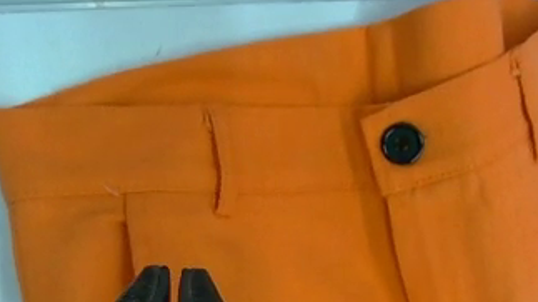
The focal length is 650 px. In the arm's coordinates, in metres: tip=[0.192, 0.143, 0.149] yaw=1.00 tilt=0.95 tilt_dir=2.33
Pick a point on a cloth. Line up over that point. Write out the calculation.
Cloth: pixel (467, 259)
Where the gripper would land: (85, 257)
Offset right in the picture ≈ 0.180 m
Offset up in the picture ≈ -0.003 m
Picture right, in the arm's axes = (cos(yaw), sin(yaw)) = (cos(1.00), sin(1.00)) = (0.540, 0.841)
Picture up, in the arm's axes = (-sin(yaw), cos(yaw)) = (-0.841, 0.540)
Move = offset right × picture right + offset up × picture up = 0.180 × (0.540, 0.841) + (-0.003) × (-0.841, 0.540) = (0.100, 0.150) m
New position = tip + move = (0.192, 0.143) + (0.100, 0.150) = (0.292, 0.293) m
Distance to move = √(0.100² + 0.150²) = 0.180 m
Lined up already (within 0.02 m)? 0.180 ≥ 0.02, so no
